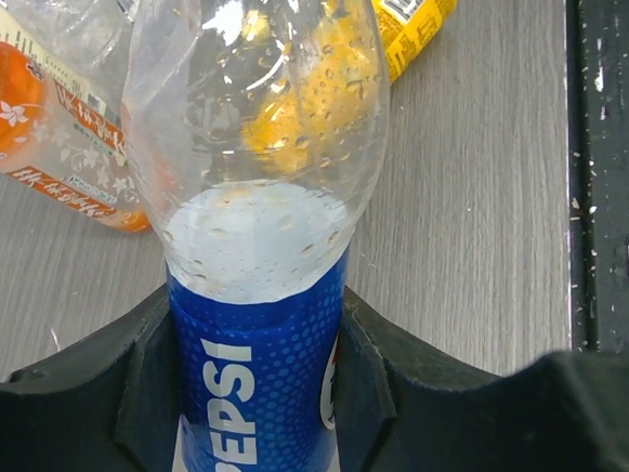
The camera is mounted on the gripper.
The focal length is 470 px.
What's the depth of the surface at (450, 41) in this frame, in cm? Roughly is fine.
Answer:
It's roughly 36cm from the lens.
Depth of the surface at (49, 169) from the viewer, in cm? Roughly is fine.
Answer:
Depth: 26cm.
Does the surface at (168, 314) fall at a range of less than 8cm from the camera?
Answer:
no
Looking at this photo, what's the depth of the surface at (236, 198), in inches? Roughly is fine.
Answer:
It's 3in away.
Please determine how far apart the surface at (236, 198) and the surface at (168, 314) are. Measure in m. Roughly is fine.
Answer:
Somewhere around 0.04m.
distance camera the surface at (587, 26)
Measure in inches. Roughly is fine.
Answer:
13in.
